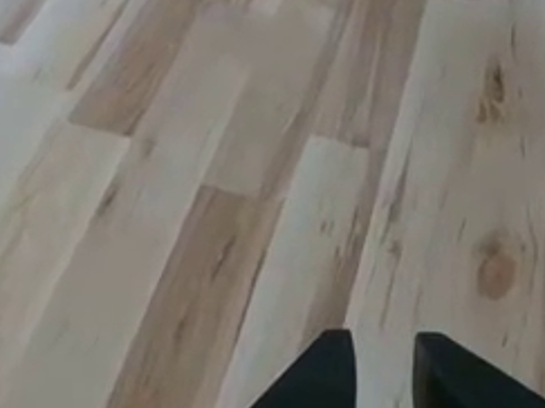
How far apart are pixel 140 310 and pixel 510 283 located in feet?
0.58

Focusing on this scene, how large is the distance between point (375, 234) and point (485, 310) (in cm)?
6.6

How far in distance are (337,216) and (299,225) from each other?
21 millimetres

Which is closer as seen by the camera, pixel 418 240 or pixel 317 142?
pixel 418 240

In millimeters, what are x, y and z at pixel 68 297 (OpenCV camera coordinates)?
(-94, 44, 340)

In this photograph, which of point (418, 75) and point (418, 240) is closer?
point (418, 240)

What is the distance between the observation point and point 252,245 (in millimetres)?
359

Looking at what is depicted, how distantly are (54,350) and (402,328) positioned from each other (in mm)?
157

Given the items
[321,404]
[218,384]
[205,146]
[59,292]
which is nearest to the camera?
[321,404]

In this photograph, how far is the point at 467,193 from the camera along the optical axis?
381 millimetres

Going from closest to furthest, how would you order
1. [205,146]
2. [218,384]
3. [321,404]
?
[321,404] < [218,384] < [205,146]

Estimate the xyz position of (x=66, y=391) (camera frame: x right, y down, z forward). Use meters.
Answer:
(-0.088, 0.081, 0.313)

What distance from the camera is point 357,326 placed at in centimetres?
33.4

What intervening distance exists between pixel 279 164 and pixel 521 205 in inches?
5.11

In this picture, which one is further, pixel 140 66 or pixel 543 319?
pixel 140 66

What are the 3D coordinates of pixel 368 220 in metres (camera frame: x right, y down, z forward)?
(0.049, 0.009, 0.369)

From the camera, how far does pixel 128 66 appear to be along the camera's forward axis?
43.1cm

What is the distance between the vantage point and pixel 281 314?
336 millimetres

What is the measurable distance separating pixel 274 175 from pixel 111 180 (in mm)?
84

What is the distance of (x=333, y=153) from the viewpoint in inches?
15.57

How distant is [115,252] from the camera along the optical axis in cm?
35.5

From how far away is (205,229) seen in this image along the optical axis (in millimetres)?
364

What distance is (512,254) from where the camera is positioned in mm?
358
